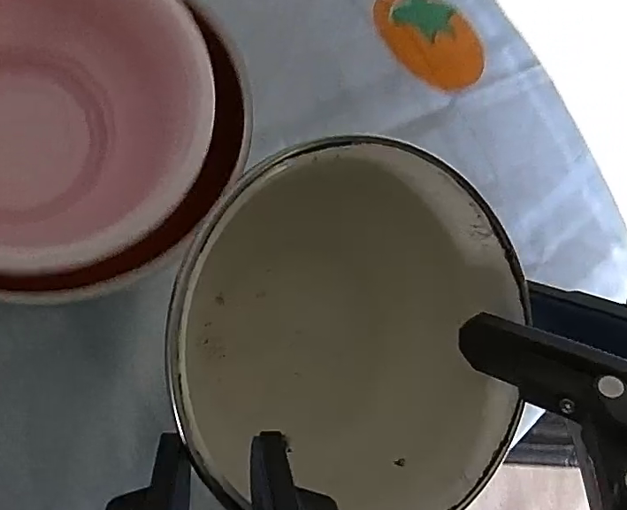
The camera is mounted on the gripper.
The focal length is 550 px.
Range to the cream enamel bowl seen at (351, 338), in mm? Around 172 mm.
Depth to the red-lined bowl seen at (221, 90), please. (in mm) Around 172 mm.
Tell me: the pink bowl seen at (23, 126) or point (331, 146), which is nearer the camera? Point (331, 146).
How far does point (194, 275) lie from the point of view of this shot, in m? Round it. Around 0.11 m.
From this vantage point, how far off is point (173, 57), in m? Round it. Around 0.17 m.
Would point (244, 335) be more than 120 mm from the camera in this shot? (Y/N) Y.
